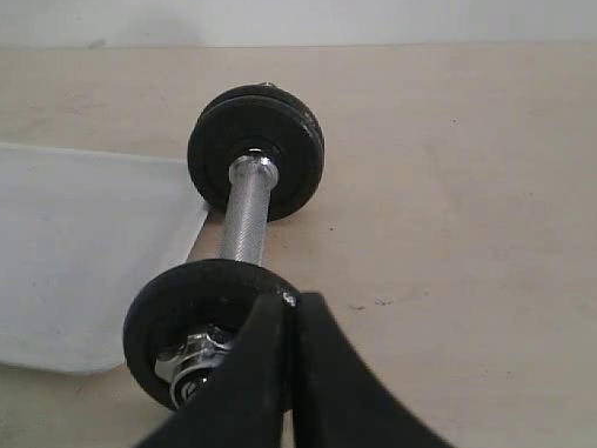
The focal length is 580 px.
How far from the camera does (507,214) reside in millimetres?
417

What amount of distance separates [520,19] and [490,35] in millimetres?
34

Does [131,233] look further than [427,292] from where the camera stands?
Yes

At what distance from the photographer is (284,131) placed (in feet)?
1.215

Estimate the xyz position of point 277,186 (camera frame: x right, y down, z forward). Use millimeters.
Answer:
(-14, -25, 391)

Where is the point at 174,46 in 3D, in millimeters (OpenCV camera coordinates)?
(-143, -204, 653)

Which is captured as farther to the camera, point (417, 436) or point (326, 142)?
point (326, 142)

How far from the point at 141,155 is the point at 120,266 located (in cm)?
12.5

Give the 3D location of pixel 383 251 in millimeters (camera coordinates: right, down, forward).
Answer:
(57, 18, 391)

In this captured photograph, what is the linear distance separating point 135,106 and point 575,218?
0.392m

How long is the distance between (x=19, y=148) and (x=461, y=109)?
0.390 metres

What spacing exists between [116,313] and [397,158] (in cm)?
25.0

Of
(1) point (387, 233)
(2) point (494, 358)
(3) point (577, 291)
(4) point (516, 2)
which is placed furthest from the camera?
(4) point (516, 2)

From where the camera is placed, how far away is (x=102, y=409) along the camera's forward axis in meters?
0.304

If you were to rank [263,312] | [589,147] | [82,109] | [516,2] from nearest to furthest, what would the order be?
[263,312], [589,147], [82,109], [516,2]

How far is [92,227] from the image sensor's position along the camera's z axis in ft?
1.351

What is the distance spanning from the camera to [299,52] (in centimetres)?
64.4

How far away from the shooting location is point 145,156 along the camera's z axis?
0.471m

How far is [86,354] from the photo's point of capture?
0.330 metres

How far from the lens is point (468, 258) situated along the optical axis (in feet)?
1.262

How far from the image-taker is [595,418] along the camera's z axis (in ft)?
0.975

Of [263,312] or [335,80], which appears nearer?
[263,312]

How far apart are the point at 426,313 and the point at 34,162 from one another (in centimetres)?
33.1
